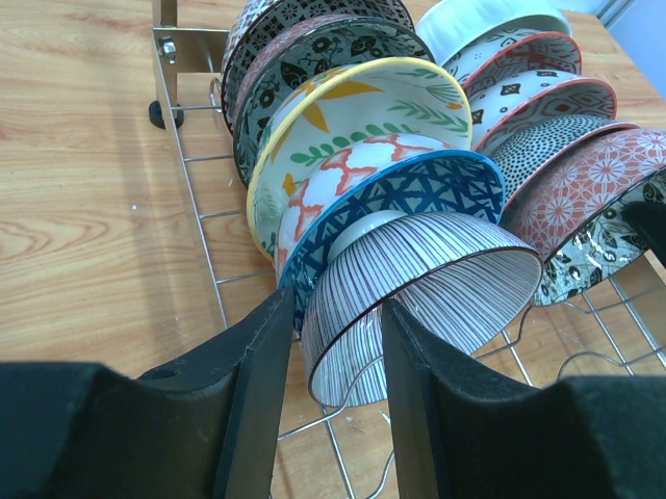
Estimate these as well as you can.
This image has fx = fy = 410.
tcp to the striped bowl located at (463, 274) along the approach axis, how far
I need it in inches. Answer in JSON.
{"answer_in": 1.5}
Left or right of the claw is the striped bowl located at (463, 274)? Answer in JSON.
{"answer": "right"}
